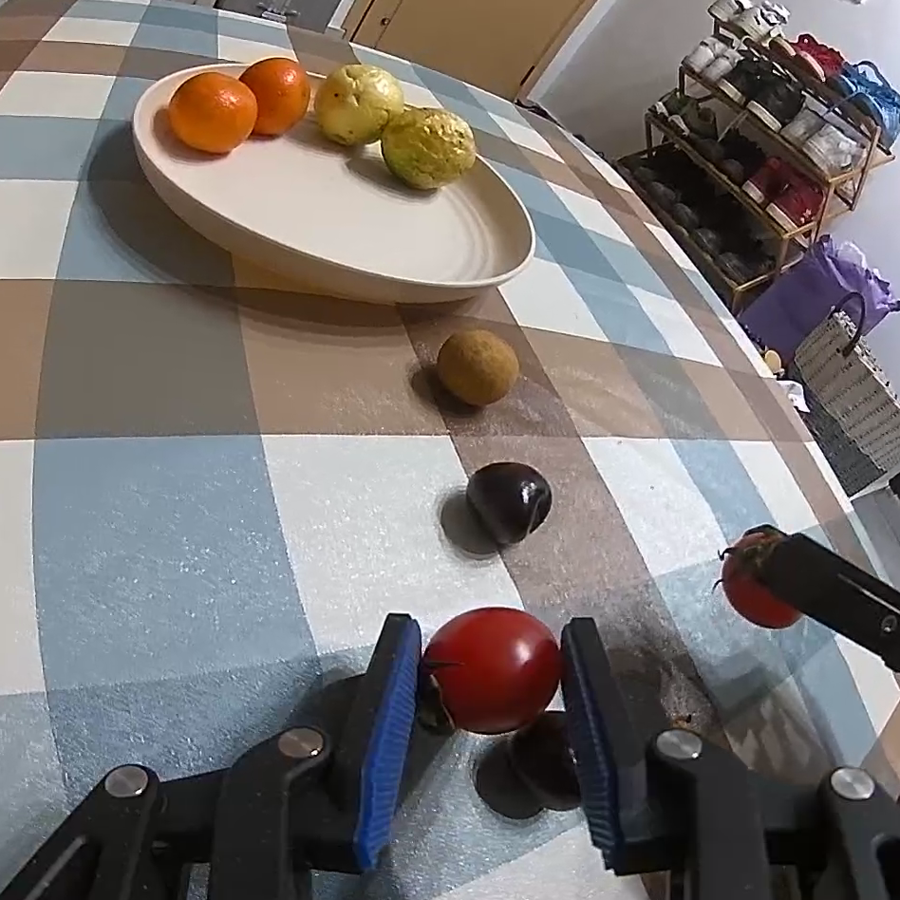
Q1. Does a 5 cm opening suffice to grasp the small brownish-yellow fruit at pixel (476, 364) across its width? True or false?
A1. true

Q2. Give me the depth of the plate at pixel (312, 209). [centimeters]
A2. around 26.0 cm

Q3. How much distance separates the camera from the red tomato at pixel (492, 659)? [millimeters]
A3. around 128 mm

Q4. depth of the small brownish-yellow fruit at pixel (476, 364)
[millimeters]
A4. around 224 mm

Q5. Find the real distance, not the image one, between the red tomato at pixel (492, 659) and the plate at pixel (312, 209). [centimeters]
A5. around 23.7 cm

